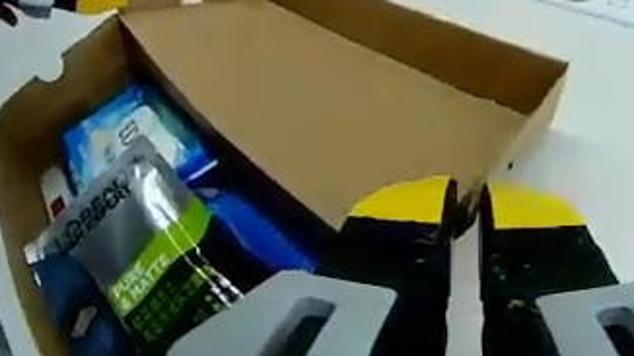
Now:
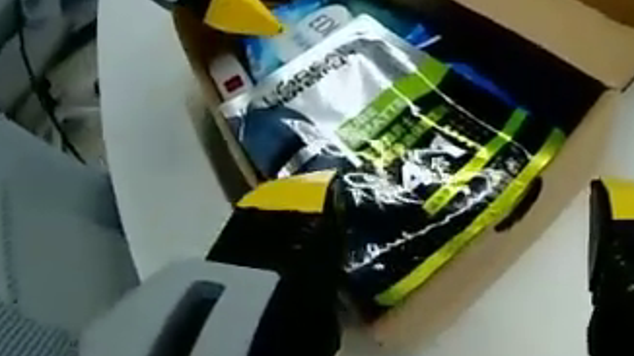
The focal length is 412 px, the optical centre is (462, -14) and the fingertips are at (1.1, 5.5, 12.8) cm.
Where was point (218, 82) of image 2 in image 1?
[47, 203]
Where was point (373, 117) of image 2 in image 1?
[141, 276]
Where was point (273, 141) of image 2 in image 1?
[61, 296]
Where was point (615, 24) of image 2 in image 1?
[468, 98]
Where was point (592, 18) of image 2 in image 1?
[439, 94]
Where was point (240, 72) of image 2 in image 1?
[63, 191]
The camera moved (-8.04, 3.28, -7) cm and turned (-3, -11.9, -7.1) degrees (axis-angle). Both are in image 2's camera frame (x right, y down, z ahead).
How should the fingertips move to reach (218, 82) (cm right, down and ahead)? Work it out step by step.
In image 1: (47, 203)
Lens distortion: too large to triangulate
Depth ≈ 27.6 cm
Right of the camera ≈ -19.1 cm
Down from the camera ≈ 7.5 cm
From the fingertips = (right, down, depth) - fingertips = (-19.1, 7.5, 27.6) - (1.1, 5.5, 12.8) = (-20.2, 2.0, 14.8) cm
Between the fingers? no
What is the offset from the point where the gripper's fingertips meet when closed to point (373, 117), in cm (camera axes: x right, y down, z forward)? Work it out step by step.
In image 1: (141, 276)
Lens distortion: too large to triangulate
Depth ≈ 20.3 cm
Right of the camera ≈ -4.6 cm
Down from the camera ≈ 6.8 cm
From the fingertips = (right, down, depth) - fingertips = (-4.6, 6.8, 20.3) - (1.1, 5.5, 12.8) = (-5.7, 1.3, 7.5) cm
Between the fingers? no
